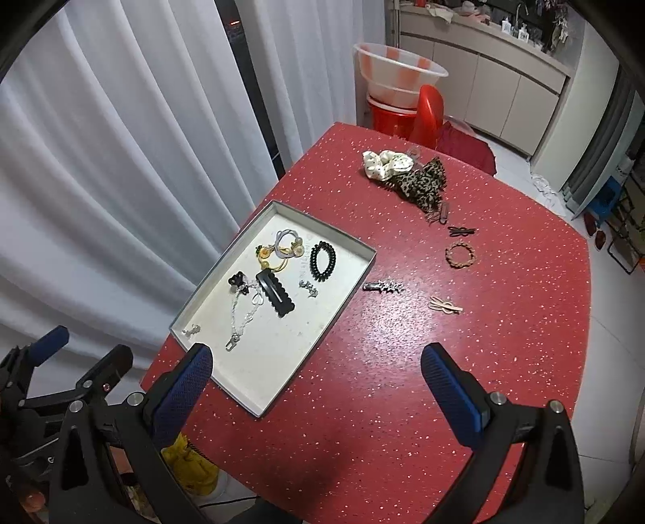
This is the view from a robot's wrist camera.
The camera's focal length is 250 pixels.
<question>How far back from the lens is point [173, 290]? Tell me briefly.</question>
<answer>Close to 597 millimeters.</answer>
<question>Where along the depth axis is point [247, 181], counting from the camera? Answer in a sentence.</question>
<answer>I'd estimate 644 millimeters.</answer>
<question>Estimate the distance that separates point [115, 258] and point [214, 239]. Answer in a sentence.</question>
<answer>That's roughly 289 millimeters.</answer>
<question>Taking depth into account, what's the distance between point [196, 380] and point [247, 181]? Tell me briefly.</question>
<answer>roughly 648 millimeters</answer>
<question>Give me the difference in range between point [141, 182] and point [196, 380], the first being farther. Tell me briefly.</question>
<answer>268 millimeters farther.</answer>
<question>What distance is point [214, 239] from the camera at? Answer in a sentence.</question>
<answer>Its depth is about 647 millimeters.</answer>
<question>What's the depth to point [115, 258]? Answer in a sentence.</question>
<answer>I'd say 414 millimeters.</answer>
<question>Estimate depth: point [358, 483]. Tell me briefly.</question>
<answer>Roughly 249 millimeters from the viewpoint.</answer>
